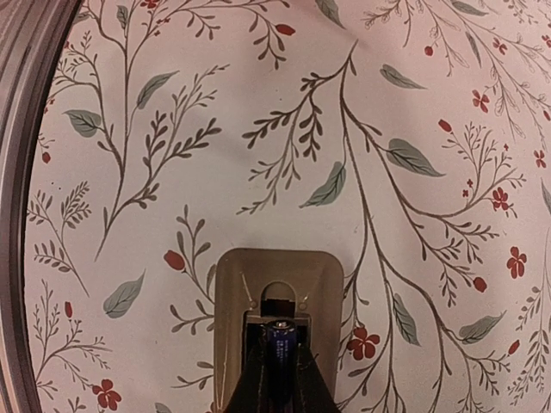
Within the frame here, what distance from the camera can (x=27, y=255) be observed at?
0.125 m

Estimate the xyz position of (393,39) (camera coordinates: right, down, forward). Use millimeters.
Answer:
(67, -95, 142)

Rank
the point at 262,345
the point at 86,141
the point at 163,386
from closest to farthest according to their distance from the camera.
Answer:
the point at 262,345
the point at 163,386
the point at 86,141

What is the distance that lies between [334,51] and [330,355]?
0.145 metres

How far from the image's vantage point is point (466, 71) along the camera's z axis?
138mm

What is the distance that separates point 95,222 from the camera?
0.418 ft

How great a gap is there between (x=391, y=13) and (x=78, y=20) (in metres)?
0.217

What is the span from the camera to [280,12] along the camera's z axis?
0.477ft

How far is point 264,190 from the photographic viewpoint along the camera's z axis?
128mm

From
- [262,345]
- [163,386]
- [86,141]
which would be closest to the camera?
[262,345]

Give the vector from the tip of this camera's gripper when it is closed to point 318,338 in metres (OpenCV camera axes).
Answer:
(0.014, -0.004, 0.006)

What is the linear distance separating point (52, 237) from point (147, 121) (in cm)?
8.2

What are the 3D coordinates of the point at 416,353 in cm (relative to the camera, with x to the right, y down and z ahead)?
(6.5, 6.9, 11.4)

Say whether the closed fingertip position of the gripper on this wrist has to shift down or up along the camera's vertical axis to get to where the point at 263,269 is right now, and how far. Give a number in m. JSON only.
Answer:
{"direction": "up", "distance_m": 0.029}

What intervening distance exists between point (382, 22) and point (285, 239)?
0.451 ft

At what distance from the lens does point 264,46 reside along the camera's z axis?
0.463ft

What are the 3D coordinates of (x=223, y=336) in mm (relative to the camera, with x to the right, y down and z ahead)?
(-20, 49, 101)

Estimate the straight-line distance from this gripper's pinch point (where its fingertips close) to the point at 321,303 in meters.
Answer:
0.024

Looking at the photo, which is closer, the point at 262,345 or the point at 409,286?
the point at 262,345

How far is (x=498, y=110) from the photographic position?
134 mm

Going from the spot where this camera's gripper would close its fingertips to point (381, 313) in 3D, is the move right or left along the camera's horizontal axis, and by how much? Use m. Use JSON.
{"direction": "right", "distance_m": 0.045}

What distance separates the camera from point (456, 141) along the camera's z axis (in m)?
0.131

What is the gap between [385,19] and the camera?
5.68 inches

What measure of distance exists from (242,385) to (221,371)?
0.038 m

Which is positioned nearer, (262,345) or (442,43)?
(262,345)
